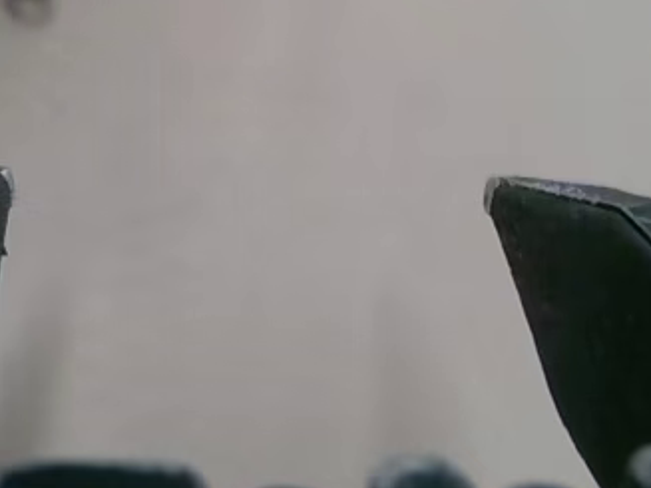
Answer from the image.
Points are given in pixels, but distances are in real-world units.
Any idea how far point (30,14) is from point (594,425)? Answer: about 14.8 cm
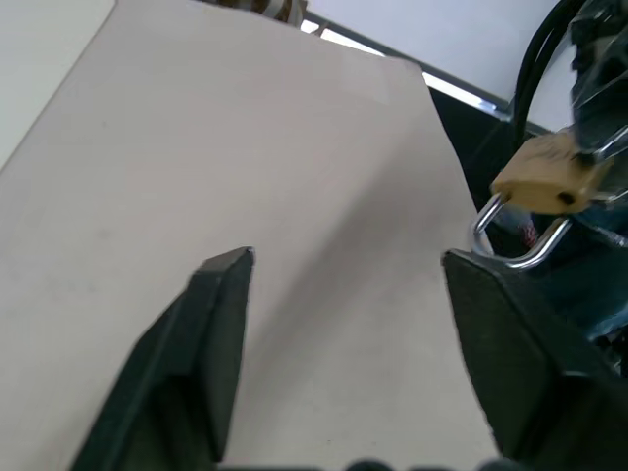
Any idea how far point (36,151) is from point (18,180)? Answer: about 3.0 cm
